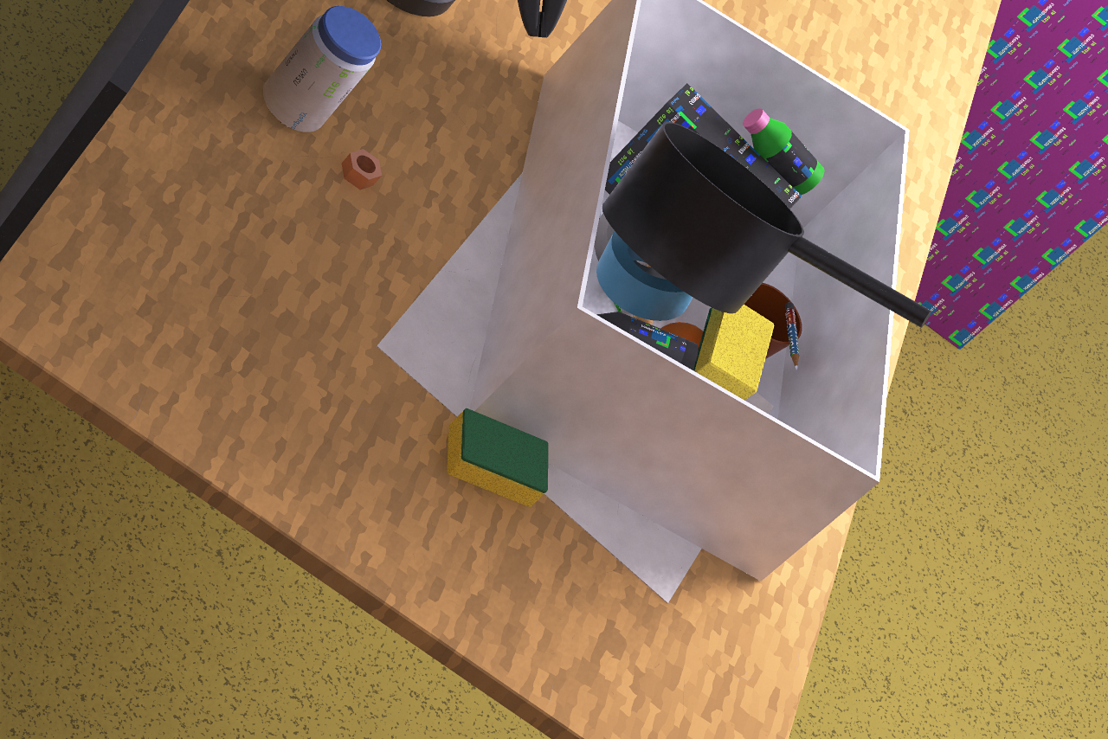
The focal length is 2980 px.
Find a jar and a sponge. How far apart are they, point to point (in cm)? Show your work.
Jar: at (322, 68), depth ≈ 330.5 cm
Sponge: at (498, 458), depth ≈ 321.3 cm
Gap across the image ≈ 47.2 cm
Depth gap = 330.5 − 321.3 = 9.2 cm
Total distance = √(gap across the image² + depth gap²) = √(47.2² + 9.2²) = 48.1 cm
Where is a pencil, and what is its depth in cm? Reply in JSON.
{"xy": [792, 333], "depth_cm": 353.7}
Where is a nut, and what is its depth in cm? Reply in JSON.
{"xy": [363, 163], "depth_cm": 340.3}
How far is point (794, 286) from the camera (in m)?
3.74
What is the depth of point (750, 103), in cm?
367.6
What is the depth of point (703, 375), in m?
3.36
